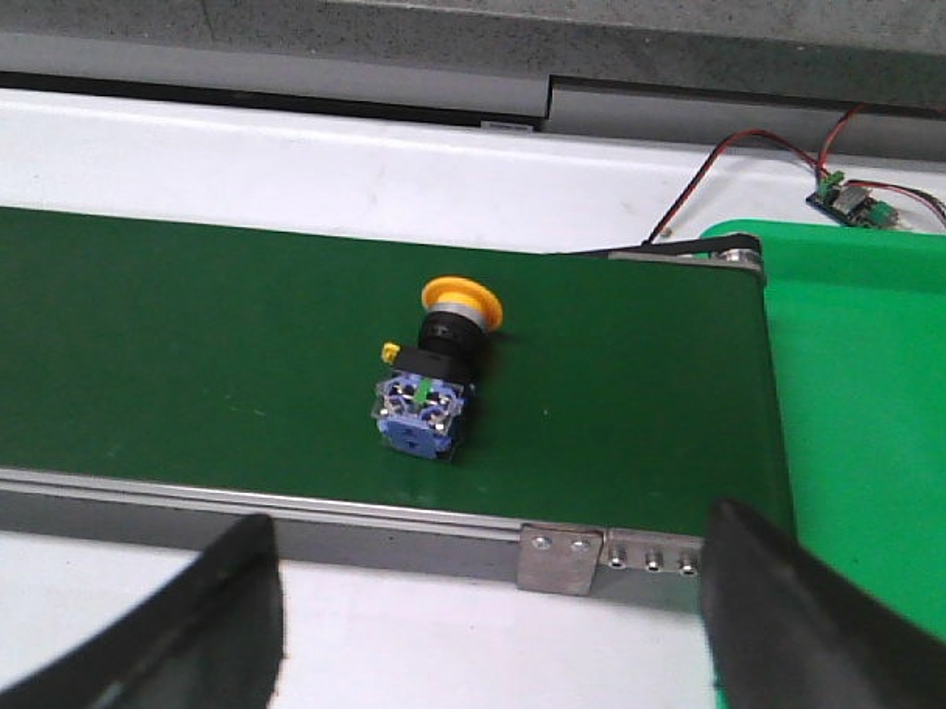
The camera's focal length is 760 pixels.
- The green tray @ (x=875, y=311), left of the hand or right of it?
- Right, that's it.
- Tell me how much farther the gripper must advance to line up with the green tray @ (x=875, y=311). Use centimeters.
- Roughly 33.8 centimeters.
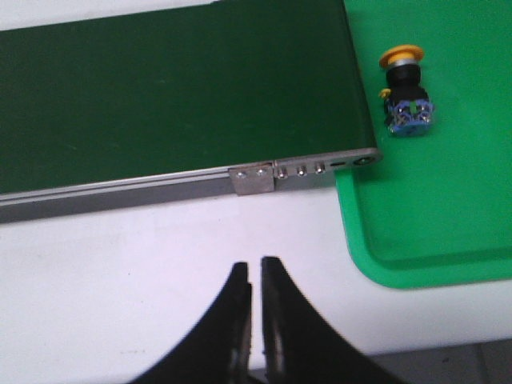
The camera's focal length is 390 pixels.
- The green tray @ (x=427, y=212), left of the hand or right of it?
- Right, that's it.
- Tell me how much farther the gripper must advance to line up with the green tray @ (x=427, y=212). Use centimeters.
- Roughly 20.6 centimeters.
